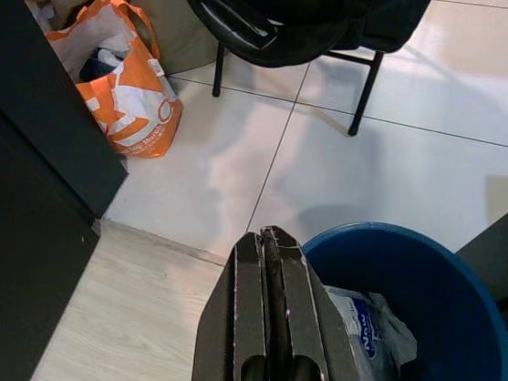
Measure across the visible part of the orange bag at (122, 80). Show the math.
True size ≈ 18.3 cm
Edges: (85, 103), (157, 60)
Size in pixels = √((157 − 85)² + (103 − 60)²) = 84 px
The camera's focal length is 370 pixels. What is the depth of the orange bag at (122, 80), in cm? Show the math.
Depth = focal length × true size ÷ size in pixels = 370 × 18.3 ÷ 84 = 80.6 cm
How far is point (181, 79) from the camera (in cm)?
113.1
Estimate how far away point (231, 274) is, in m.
0.085
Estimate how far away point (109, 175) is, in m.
0.900
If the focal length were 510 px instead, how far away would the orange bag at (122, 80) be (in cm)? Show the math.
Depth = focal length × true size ÷ size in pixels = 510 × 18.3 ÷ 84 = 111.1 cm
